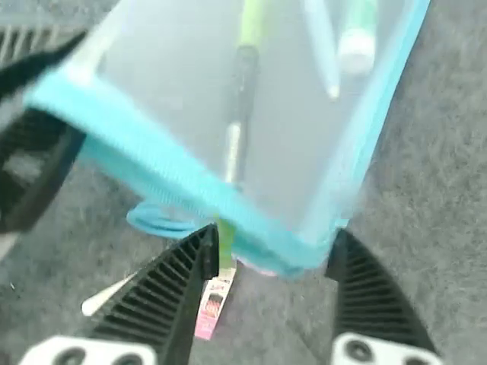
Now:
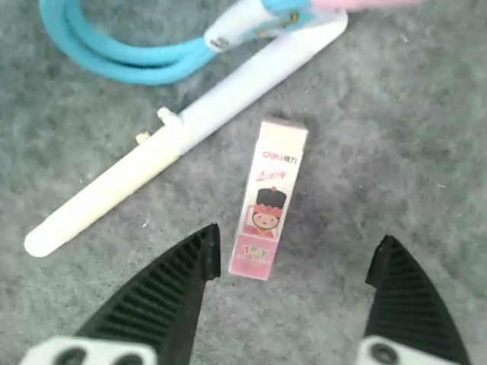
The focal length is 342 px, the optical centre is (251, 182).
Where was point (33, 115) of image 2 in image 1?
[100, 241]
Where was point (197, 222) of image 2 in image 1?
hidden
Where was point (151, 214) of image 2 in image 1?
hidden
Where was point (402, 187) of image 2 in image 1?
[283, 292]
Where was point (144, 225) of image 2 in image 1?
hidden
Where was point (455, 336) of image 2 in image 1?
on the gripper
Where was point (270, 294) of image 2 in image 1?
[211, 345]
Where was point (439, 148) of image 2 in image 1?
[301, 275]
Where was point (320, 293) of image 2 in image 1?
[238, 346]
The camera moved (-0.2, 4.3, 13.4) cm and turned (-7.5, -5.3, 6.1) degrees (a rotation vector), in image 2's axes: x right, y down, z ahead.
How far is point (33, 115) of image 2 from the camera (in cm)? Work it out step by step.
Match in image 1: (100, 241)
Lens distortion: small
With the camera's turn undone = (100, 241) rotated by (7.5, 5.3, -6.1) degrees = (143, 208)
Shift in x = 143 - 33 = 110 px
Pixels from centre = 143 - 251 = -108 px
Depth = (focal length × move right - pixels from centre × move ahead) / shift = (342 × (-0.2) - (-108) × 13.4) / 110 = (-68.4 - (-1447.2)) / 110 = 1378.8 / 110 = 12.5 cm
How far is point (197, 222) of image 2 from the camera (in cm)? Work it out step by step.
Match in image 1: hidden, so can't triangulate
Estimated depth ≈ 13.8 cm
